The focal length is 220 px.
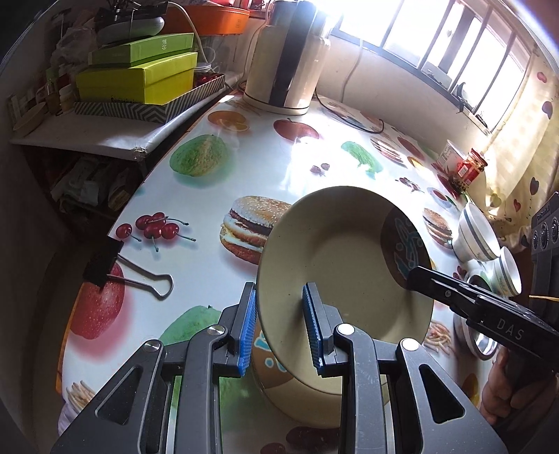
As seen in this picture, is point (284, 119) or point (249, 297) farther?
point (284, 119)

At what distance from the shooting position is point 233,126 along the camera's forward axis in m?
0.308

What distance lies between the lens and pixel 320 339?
7.4cm

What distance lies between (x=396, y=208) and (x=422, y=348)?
4.78 inches

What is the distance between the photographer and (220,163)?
0.253 meters

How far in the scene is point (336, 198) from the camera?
5.69 inches

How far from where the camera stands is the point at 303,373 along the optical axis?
0.099m

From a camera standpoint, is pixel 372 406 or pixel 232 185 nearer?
pixel 372 406

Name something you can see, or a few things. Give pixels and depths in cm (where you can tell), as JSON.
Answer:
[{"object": "red jar", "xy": [468, 167]}, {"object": "beige plate", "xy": [335, 265], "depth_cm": 13.9}, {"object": "kettle", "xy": [286, 59], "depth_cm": 27.7}, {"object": "binder clip", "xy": [115, 265], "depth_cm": 15.4}]

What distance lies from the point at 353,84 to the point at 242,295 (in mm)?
681

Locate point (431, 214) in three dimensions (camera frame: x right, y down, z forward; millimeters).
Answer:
(281, -36, 319)

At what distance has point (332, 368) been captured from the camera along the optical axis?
65 millimetres

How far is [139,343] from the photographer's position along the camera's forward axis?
127 mm

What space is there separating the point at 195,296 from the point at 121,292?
0.070 m

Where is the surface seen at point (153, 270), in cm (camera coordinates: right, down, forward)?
(-10.9, 3.2, 16.4)

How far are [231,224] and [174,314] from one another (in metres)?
0.102

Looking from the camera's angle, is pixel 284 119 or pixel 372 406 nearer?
pixel 372 406

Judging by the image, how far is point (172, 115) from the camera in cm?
29.1
